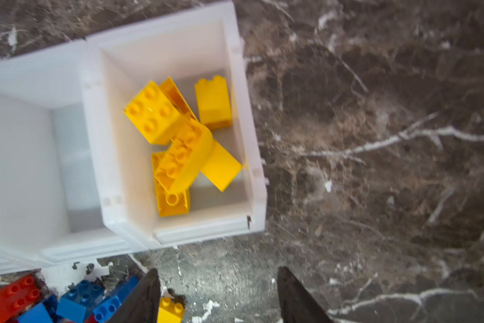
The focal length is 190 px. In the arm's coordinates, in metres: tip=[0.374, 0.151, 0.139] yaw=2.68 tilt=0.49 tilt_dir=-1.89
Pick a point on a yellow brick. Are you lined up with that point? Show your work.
Yellow brick: at (212, 91)
Going straight down, the gripper lands at: (224, 227)
Error right in the picture: about -0.013 m
Error up in the picture: about 0.123 m
Picture right, in the arm's axes = (cos(yaw), sin(yaw)) = (cos(2.68), sin(2.68)) = (-0.895, 0.445)
Picture up, in the arm's axes = (-sin(yaw), cos(yaw)) = (-0.445, -0.895)
Move = error right * picture right + error up * picture up = -0.013 * (-0.895, 0.445) + 0.123 * (-0.445, -0.895) = (-0.043, -0.116) m
New position = tip + move = (0.374, 0.151) + (-0.043, -0.116) = (0.331, 0.035) m
Length of the move = sqrt((-0.043)^2 + (-0.116)^2) = 0.124 m
Lined up (within 0.02 m)? 0.124 >= 0.02, so no
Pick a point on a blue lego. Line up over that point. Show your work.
Blue lego: at (111, 303)
Going straight down, the gripper lands at: (224, 227)
Error right in the picture: about -0.117 m
Error up in the picture: about -0.077 m
Picture right, in the arm's axes = (cos(yaw), sin(yaw)) = (cos(2.68), sin(2.68)) = (-0.895, 0.445)
Picture up, in the arm's axes = (-sin(yaw), cos(yaw)) = (-0.445, -0.895)
Move = error right * picture right + error up * picture up = -0.117 * (-0.895, 0.445) + (-0.077) * (-0.445, -0.895) = (0.139, 0.017) m
New position = tip + move = (0.374, 0.151) + (0.139, 0.017) = (0.513, 0.168) m
Length of the move = sqrt(0.139^2 + 0.017^2) = 0.140 m
Lined up already (within 0.02 m)? 0.140 >= 0.02, so no
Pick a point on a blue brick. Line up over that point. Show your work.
Blue brick: at (40, 319)
Going straight down, the gripper lands at: (224, 227)
Error right in the picture: about -0.220 m
Error up in the picture: about -0.115 m
Picture right, in the arm's axes = (cos(yaw), sin(yaw)) = (cos(2.68), sin(2.68)) = (-0.895, 0.445)
Picture up, in the arm's axes = (-sin(yaw), cos(yaw)) = (-0.445, -0.895)
Move = error right * picture right + error up * picture up = -0.220 * (-0.895, 0.445) + (-0.115) * (-0.445, -0.895) = (0.248, 0.005) m
New position = tip + move = (0.374, 0.151) + (0.248, 0.005) = (0.622, 0.156) m
Length of the move = sqrt(0.248^2 + 0.005^2) = 0.248 m
Lined up already (within 0.02 m)? 0.248 >= 0.02, so no
